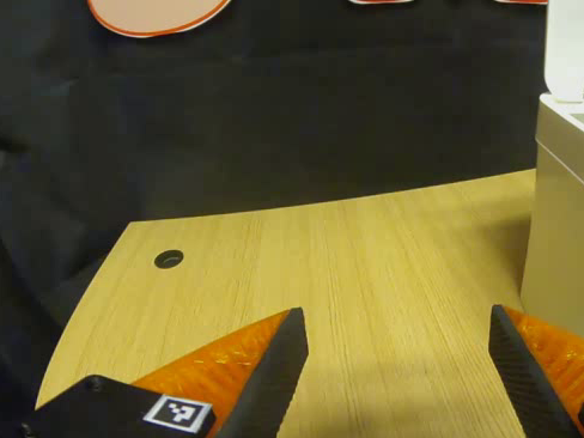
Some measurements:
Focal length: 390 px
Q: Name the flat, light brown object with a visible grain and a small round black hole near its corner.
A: A wooden table
Q: How far is the surface at (406, 183) from where the picture was taken? (in cm) Round it.
A: 64
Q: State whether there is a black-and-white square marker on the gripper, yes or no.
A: Yes, there is.
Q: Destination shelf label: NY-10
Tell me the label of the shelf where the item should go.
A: The item should go to the shelf labeled NY-10.
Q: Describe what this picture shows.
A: A gripper with black and orange fingers is held over a mostly bare wooden table, with a whitish box-like object at the right and a dark covering behind.
